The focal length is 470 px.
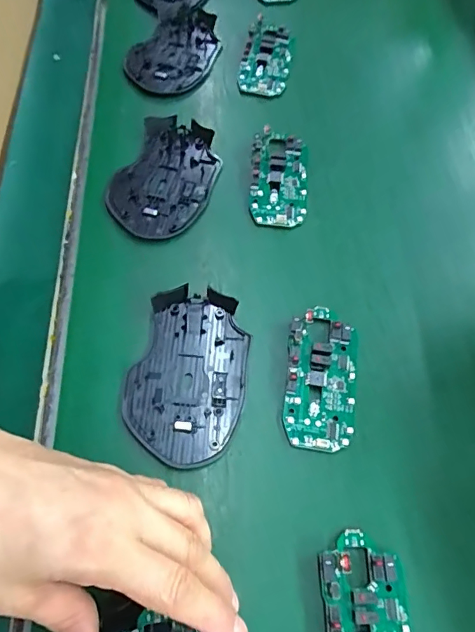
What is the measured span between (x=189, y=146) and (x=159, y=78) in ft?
0.276

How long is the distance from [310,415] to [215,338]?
0.264ft

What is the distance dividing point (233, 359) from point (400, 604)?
16.9 centimetres

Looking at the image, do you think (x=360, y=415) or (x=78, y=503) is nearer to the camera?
(x=78, y=503)

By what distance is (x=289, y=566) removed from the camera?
0.830ft

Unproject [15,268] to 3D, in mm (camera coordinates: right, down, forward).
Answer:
(-154, -30, 319)

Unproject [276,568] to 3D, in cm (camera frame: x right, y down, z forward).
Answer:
(2.2, 14.4, 25.3)

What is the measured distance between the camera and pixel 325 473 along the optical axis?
278 millimetres

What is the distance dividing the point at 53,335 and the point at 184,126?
8.14 inches

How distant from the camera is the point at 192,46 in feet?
1.470

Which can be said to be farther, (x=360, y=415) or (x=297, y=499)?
(x=360, y=415)

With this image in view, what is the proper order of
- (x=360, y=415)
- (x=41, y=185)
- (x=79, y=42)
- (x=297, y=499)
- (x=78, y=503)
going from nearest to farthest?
(x=78, y=503) < (x=297, y=499) < (x=360, y=415) < (x=41, y=185) < (x=79, y=42)

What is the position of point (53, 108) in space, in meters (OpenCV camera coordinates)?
(-0.150, -0.166, 0.388)

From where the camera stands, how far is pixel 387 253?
1.195ft

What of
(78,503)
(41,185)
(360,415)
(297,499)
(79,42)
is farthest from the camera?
(79,42)

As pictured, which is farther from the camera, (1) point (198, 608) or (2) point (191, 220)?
(2) point (191, 220)

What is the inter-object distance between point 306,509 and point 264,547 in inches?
1.30

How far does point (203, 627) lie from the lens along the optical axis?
0.621ft

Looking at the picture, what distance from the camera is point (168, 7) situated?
468mm

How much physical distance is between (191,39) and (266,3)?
0.099 m

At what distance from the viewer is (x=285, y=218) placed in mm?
368

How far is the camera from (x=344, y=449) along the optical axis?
0.285 meters

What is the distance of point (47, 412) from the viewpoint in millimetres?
282
